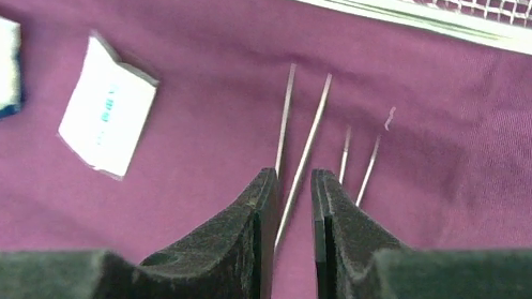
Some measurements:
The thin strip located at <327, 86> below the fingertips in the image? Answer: no
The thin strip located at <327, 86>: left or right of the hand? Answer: right
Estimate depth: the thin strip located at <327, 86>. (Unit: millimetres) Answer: 189mm
